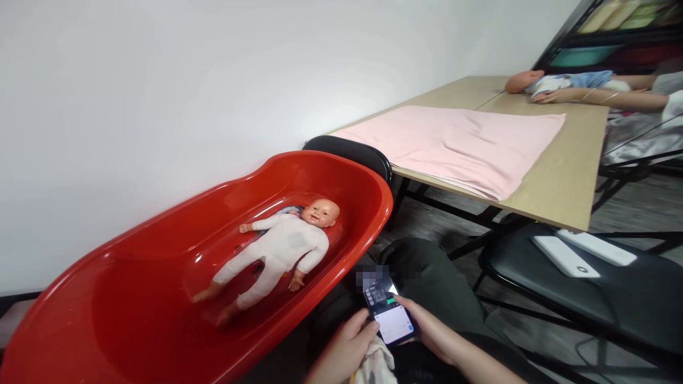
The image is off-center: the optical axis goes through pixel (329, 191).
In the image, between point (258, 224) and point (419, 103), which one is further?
point (419, 103)

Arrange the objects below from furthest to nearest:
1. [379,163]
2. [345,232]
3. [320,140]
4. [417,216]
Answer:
[417,216]
[320,140]
[345,232]
[379,163]

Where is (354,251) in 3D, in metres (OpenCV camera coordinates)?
(0.053, 0.171, 0.364)

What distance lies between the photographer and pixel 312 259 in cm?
49.1

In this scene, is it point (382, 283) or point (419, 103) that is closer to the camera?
point (382, 283)

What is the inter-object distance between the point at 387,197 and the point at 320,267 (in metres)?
0.325

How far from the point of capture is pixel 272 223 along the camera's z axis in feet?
1.894

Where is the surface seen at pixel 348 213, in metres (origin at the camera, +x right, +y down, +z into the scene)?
(0.059, 0.097, 0.553)

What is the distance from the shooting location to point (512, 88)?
87.7cm

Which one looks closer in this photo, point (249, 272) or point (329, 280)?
point (329, 280)

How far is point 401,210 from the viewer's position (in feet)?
3.851

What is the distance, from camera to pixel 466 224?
1.110m

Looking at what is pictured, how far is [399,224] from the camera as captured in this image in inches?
42.88

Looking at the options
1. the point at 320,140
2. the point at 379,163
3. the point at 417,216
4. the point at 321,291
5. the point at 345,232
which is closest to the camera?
the point at 321,291

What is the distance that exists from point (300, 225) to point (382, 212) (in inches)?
10.30

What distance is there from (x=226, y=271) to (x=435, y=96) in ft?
4.542

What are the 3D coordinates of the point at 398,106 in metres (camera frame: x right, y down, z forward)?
(0.368, -0.612, 0.922)

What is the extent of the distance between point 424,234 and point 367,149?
883 mm

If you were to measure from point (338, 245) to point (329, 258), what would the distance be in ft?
0.177

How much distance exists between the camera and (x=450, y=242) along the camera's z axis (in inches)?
40.98

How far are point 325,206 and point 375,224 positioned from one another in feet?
0.606

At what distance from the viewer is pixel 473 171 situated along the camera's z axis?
1.465ft

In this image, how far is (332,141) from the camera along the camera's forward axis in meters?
0.596
